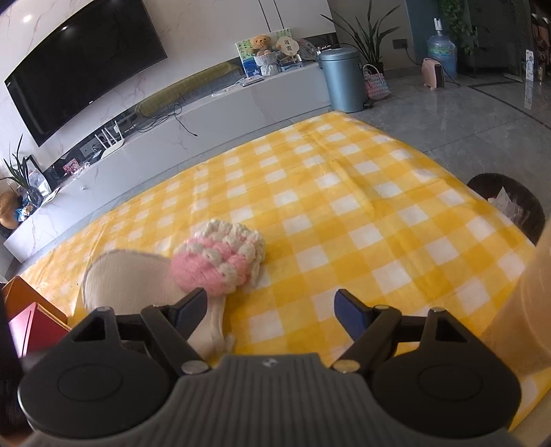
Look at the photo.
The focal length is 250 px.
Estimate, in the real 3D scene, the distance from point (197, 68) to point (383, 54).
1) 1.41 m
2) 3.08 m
1
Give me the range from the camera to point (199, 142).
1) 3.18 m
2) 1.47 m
2
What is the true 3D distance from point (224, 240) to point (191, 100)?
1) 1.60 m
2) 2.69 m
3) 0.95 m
1
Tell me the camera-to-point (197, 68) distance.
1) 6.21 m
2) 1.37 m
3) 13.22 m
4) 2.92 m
2
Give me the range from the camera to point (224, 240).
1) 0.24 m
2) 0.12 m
1
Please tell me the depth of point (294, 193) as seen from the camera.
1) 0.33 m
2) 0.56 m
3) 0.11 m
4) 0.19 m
1
